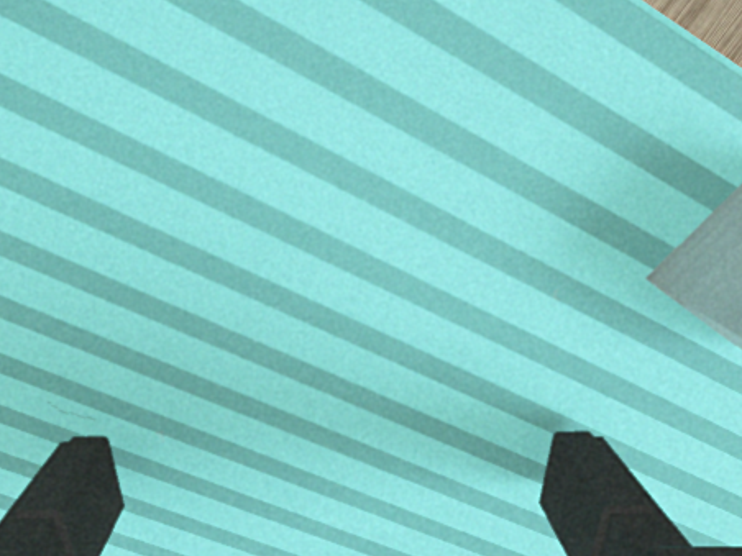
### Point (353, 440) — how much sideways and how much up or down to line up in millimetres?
right by 6; up by 5

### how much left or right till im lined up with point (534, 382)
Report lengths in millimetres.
right by 49

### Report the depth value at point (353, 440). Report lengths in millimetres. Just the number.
120

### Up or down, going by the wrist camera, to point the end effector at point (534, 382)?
up

